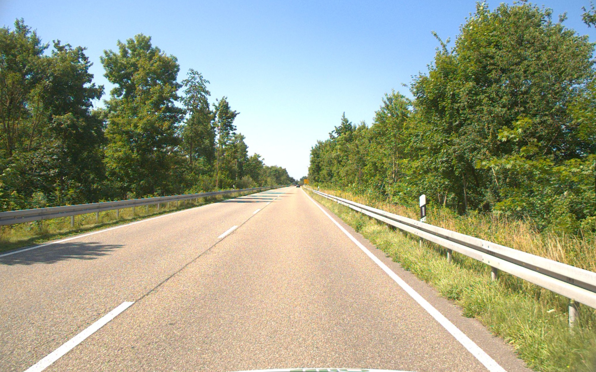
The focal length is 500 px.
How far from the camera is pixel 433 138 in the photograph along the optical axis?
22236 mm

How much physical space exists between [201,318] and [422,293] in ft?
10.4

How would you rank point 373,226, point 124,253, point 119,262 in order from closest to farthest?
point 119,262 → point 124,253 → point 373,226

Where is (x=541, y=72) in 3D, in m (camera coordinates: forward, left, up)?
(18.91, -9.02, 3.99)

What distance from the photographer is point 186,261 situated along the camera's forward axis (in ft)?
32.1

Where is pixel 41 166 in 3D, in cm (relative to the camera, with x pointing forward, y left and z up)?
(2410, 1258, 76)

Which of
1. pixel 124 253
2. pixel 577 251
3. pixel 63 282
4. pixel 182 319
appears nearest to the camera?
pixel 182 319

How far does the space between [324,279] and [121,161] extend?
38.0m

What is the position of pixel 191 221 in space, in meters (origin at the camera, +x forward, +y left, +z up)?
(19.62, 4.34, -1.45)

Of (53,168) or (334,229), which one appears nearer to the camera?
(334,229)

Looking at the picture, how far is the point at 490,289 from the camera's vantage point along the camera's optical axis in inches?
248

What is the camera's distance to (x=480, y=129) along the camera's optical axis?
63.5 ft

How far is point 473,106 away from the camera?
21109mm

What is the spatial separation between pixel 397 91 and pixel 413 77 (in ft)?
27.3

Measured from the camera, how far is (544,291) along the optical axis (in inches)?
231

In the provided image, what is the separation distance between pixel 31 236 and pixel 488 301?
38.8ft

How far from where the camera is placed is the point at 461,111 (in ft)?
65.3

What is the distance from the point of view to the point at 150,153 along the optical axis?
132ft

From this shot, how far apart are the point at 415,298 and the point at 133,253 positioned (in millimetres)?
6554

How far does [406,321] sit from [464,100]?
16034 mm

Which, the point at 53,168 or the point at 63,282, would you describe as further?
the point at 53,168

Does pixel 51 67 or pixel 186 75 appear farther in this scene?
pixel 186 75

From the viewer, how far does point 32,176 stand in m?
23.7
